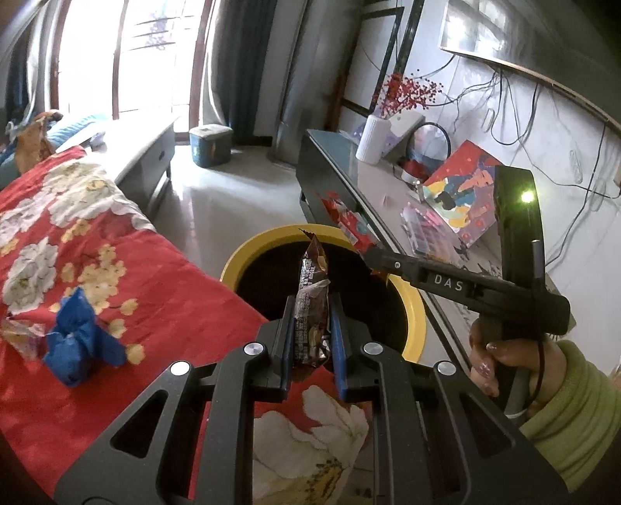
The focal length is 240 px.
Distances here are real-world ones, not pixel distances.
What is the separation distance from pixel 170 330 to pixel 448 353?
449 millimetres

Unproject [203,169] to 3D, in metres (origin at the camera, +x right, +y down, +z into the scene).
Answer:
(-0.732, -0.532, 1.472)

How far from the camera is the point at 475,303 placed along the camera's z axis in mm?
116

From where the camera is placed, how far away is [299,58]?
1.224 m

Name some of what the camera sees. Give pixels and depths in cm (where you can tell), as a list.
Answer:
- red floral cover [97,249]
- pale wrapper [19,336]
- brown snack wrapper [311,307]: 10.1 cm
- yellow-rimmed bin [272,239]: 34.2 cm
- green sleeve [575,412]

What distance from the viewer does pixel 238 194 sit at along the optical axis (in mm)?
1333

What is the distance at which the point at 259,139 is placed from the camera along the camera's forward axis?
72.70 inches

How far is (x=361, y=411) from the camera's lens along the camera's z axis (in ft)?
0.525

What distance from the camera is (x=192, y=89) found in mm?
1521

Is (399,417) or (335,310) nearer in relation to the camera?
(399,417)

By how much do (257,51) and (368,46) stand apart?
2.574 feet

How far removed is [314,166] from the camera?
1.035 meters

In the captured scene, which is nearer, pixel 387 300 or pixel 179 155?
pixel 387 300

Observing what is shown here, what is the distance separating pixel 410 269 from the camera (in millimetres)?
161

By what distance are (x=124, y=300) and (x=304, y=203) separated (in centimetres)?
117.1

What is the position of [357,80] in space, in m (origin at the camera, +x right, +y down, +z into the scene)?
(0.323, -1.138, 1.329)

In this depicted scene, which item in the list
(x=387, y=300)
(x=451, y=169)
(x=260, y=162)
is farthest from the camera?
(x=260, y=162)

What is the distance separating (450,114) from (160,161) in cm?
134.1
